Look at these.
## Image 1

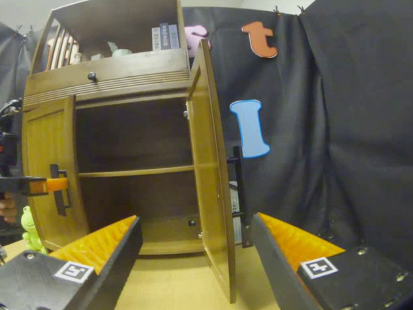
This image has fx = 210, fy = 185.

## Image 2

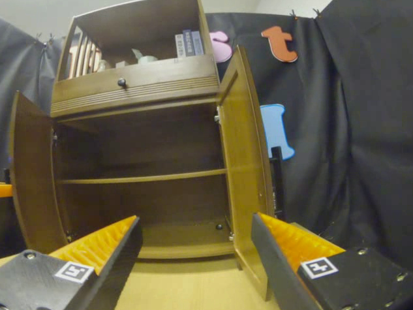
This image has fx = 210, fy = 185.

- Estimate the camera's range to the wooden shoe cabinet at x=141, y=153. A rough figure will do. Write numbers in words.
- ninety centimetres
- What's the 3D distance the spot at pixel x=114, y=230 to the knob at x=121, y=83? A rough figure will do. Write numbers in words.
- fifty-six centimetres
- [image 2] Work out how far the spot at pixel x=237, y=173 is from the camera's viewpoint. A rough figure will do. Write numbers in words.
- forty-six centimetres
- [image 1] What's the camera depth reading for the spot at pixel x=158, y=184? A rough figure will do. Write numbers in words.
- ninety centimetres
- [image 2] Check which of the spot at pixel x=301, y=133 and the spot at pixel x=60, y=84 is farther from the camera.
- the spot at pixel x=301, y=133
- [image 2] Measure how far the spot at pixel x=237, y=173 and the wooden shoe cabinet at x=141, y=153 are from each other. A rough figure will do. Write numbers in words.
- fifty-seven centimetres
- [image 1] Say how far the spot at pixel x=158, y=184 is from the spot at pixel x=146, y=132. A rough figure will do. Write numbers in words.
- twenty-six centimetres
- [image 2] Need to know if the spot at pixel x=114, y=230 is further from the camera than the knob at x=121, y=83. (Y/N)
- N
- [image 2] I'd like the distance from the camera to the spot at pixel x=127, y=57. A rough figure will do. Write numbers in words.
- ninety-one centimetres
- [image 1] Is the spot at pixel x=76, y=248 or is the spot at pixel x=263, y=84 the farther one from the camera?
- the spot at pixel x=263, y=84
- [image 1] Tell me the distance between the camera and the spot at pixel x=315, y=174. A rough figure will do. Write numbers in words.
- ninety-eight centimetres
